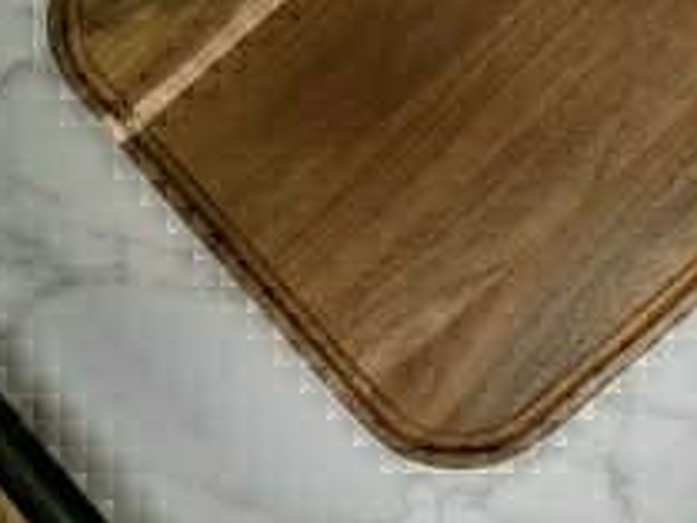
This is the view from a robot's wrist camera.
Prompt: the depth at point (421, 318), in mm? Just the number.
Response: 451

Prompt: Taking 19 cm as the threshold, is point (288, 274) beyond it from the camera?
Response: Yes.

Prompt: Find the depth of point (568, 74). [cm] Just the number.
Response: 44.2

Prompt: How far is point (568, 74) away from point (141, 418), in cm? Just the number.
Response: 24.8

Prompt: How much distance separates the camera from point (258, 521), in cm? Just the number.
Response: 47.6

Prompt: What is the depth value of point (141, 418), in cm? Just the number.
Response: 48.7

